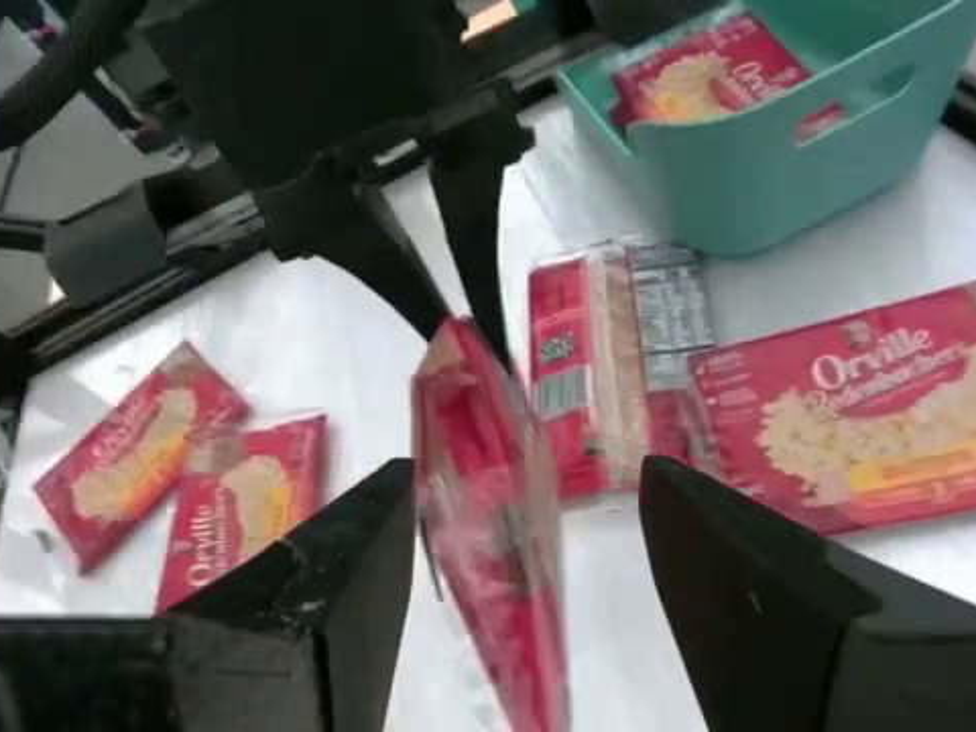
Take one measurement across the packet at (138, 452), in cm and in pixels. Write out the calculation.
True span ≈ 15.2 cm
Endpoints: (61, 530), (216, 375)
Span in pixels = √((216 − 61)² + (530 − 375)²) = 219 px
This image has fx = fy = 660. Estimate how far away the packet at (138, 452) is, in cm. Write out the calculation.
Depth = focal length × true span ÷ span in pixels = 660 × 15.2 ÷ 219 = 45.8 cm
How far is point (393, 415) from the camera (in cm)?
42.5
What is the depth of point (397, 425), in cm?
41.9
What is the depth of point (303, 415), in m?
0.453
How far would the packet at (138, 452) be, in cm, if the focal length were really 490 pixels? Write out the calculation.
Depth = focal length × true span ÷ span in pixels = 490 × 15.2 ÷ 219 = 34.0 cm
